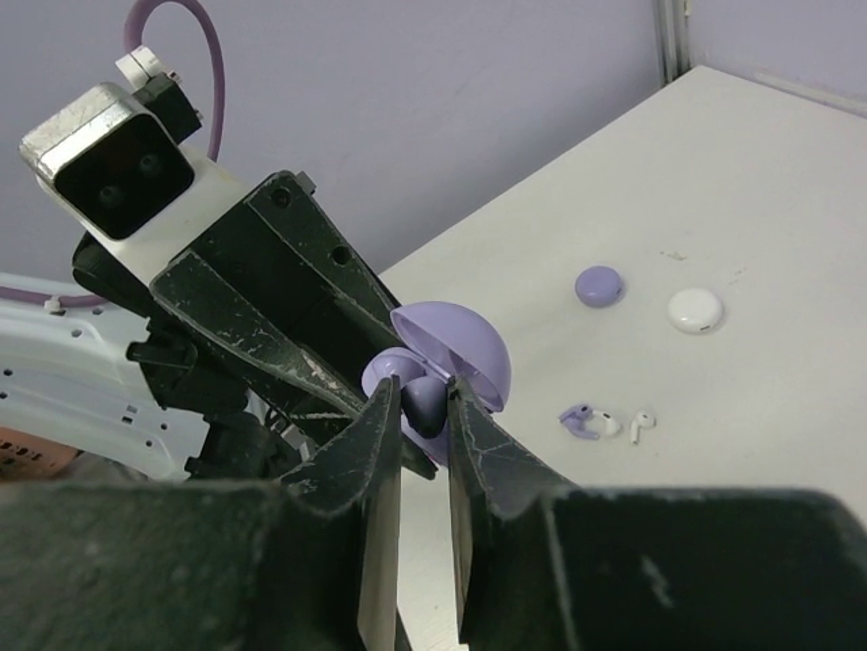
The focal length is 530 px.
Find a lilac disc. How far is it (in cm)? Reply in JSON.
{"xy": [600, 284], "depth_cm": 57.3}
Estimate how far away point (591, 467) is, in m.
0.48
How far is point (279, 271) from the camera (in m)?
0.21
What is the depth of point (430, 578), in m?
0.48
